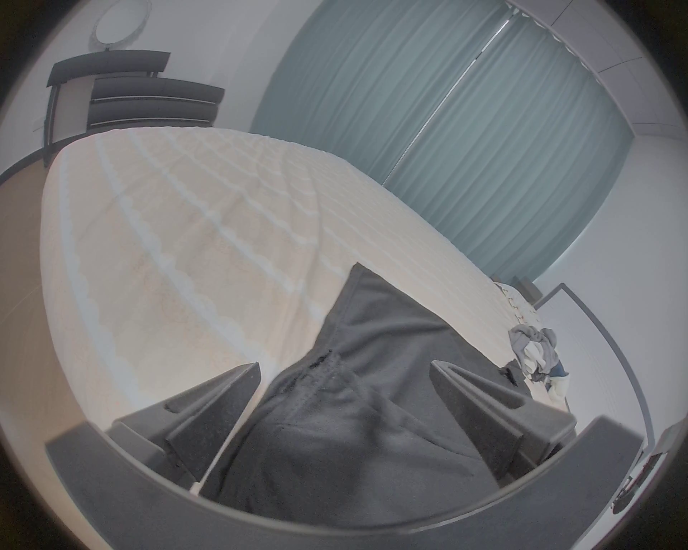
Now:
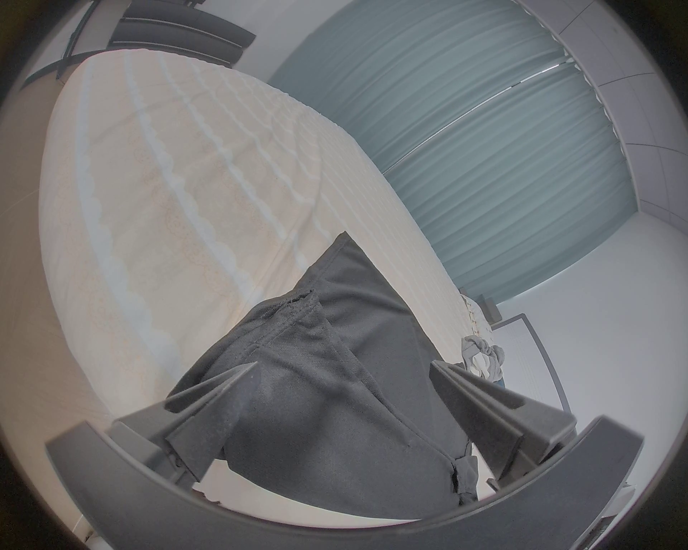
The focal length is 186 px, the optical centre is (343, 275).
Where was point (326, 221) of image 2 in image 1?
[335, 256]
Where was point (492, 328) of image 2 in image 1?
[536, 307]
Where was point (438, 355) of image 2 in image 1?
[487, 362]
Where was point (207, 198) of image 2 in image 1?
[202, 271]
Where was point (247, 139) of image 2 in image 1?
[234, 194]
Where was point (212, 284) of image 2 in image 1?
[223, 365]
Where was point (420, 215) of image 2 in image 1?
[431, 214]
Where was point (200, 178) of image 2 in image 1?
[191, 251]
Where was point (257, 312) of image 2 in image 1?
[276, 387]
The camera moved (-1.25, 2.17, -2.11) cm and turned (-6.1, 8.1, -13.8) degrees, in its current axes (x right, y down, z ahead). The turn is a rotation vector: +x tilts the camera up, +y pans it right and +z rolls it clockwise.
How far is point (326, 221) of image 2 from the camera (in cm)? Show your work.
In image 1: (335, 256)
Lens distortion: small
Without the rotation = (335, 256) rotated by (6.1, -8.1, 13.8) degrees = (316, 231)
Shift in x = 316 - 326 = -10 px
Pixels from centre = 316 - 343 = -27 px
Depth = (focal length * move right - pixels from centre * move ahead) / shift = (186 * (-1.25) - (-27) * (-2.11)) / (-10) = (-232.5 - 56.97) / (-10) = -289.47 / (-10) = 28.9 cm
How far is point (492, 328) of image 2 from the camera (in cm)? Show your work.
In image 1: (536, 307)
Lens distortion: too large to triangulate
Depth by eye ~ 140.9 cm
